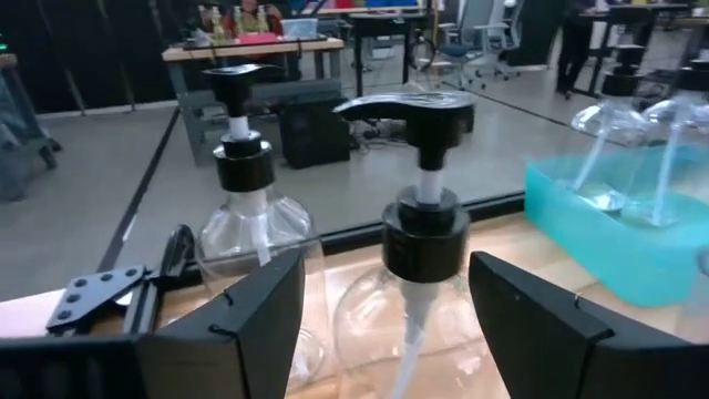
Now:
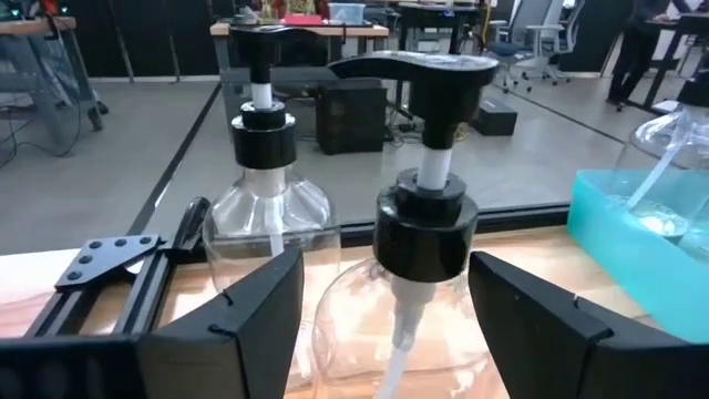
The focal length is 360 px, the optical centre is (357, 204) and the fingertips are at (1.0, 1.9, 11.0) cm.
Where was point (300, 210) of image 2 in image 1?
[283, 224]
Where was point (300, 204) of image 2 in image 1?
[283, 219]
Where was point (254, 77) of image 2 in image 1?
[230, 112]
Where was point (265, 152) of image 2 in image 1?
[247, 176]
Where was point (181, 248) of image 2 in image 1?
[168, 275]
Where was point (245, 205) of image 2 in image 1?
[233, 226]
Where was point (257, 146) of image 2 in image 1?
[240, 172]
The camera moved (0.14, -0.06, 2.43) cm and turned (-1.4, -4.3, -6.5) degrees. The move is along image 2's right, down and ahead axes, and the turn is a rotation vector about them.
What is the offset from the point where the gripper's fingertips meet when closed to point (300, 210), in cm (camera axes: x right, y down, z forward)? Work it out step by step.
Match in image 1: (283, 224)
Lens distortion: small, but the shift is too small to rely on once the turn is undone
Depth by eye ≈ 19.1 cm
Right of the camera = (x - centre x) × depth / focal length = (300 - 357) × 19.1 / 360 = -3.0 cm
Down from the camera = (y - centre y) × depth / focal length = (210 - 204) × 19.1 / 360 = 0.3 cm
Offset = (right, down, depth) - fingertips = (-3.0, 0.3, 19.1) - (1.0, 1.9, 11.0) = (-4.0, -1.6, 8.1) cm
Between the fingers? no
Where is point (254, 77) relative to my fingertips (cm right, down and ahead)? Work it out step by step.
Match in image 1: (230, 112)
Lens distortion: small
Without the rotation = (230, 112) rotated by (1.4, 4.3, 6.5) degrees = (270, 93)
Disparity in x = 270 - 254 = 16 px
Pixels from centre = 270 - 357 = -87 px
Depth = (focal length × move right - pixels from centre × move ahead) / disparity = (360 × 0.14 - (-87) × 2.43) / 16 = (50.4 - (-211.41)) / 16 = 261.81 / 16 = 16.4 cm
Right of the camera = (x - centre x) × depth / focal length = (254 - 357) × 16.4 / 360 = -4.7 cm
Down from the camera = (y - centre y) × depth / focal length = (77 - 204) × 16.4 / 360 = -5.8 cm
Offset = (right, down, depth) - fingertips = (-4.7, -5.8, 16.4) - (1.0, 1.9, 11.0) = (-5.7, -7.7, 5.4) cm
Between the fingers? no
